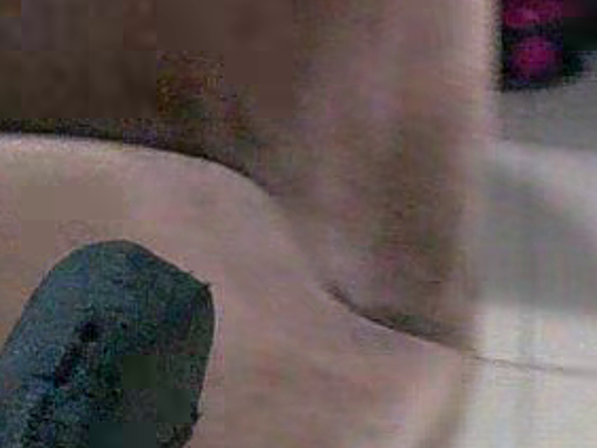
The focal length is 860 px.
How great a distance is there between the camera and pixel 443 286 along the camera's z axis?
2.031ft

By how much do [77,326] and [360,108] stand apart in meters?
0.576

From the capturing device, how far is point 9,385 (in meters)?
0.072

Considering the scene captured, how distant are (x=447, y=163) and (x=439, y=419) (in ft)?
0.647

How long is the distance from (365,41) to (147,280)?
1.888 ft

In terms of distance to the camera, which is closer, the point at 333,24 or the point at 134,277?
the point at 134,277

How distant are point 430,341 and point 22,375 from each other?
0.601 m

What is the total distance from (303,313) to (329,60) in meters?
0.202

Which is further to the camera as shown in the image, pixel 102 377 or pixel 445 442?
pixel 445 442

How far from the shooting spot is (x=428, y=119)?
584mm

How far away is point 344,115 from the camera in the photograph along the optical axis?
0.662m

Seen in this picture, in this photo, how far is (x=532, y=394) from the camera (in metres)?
1.081

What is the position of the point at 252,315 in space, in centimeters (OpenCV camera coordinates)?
(-3.3, 7.1, 67.9)

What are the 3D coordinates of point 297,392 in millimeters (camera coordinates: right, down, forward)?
(1, 121, 625)

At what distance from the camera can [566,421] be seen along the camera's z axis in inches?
41.18

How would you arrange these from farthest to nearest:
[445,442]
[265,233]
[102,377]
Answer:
[265,233] > [445,442] > [102,377]

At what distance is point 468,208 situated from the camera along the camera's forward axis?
0.590 meters

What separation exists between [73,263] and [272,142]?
683mm

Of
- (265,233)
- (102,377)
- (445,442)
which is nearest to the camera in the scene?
(102,377)

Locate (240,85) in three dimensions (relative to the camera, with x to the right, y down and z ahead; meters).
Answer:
(-0.050, -0.124, 0.787)

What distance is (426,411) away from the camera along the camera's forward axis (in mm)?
639

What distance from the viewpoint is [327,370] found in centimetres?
64.5
